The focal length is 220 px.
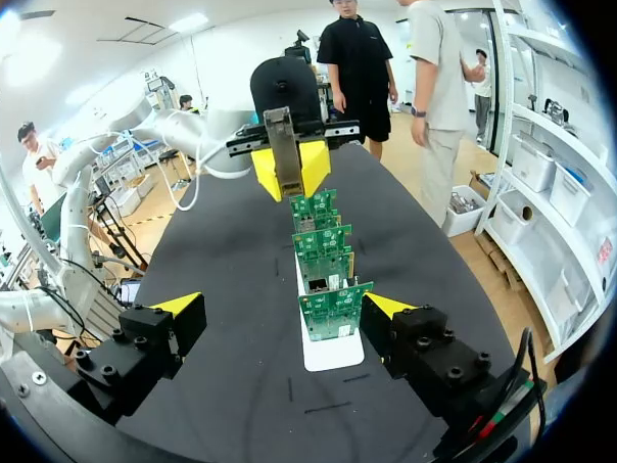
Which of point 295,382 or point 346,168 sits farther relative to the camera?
point 346,168

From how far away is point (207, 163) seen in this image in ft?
1.08

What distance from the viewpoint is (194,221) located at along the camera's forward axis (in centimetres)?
54.5

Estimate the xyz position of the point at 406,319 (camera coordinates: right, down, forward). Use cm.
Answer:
(3.6, 3.3, 7.0)

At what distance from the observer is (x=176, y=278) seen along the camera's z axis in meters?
0.39

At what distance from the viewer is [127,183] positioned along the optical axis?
2.64 meters

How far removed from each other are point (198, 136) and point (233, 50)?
3897 mm

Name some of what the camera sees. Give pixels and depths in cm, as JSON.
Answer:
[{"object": "small grey port", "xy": [319, 284], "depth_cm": 17.3}, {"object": "module", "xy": [281, 145], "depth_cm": 11.2}]

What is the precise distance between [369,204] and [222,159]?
33.2 centimetres

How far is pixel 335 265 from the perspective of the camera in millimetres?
264

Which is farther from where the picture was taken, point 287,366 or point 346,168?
point 346,168

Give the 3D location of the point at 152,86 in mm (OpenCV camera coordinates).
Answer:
(-2821, -2671, 2505)

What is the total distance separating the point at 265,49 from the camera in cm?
268.0

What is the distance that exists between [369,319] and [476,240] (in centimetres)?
163.9

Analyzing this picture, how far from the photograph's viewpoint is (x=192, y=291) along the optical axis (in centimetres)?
36.5

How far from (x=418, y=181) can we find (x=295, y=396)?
6.889ft

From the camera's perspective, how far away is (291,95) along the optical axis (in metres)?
0.18

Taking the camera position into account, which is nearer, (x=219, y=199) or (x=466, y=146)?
(x=219, y=199)
